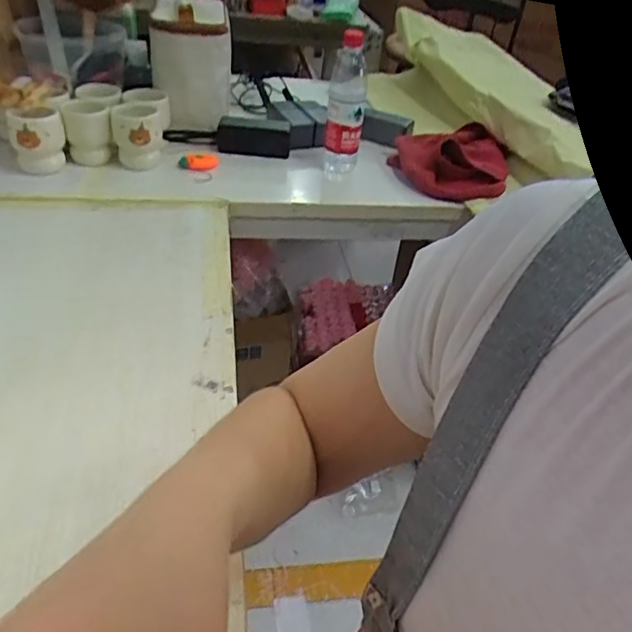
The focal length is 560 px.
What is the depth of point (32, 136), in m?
0.836
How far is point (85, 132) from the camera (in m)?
0.889
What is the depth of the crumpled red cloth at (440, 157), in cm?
100.1
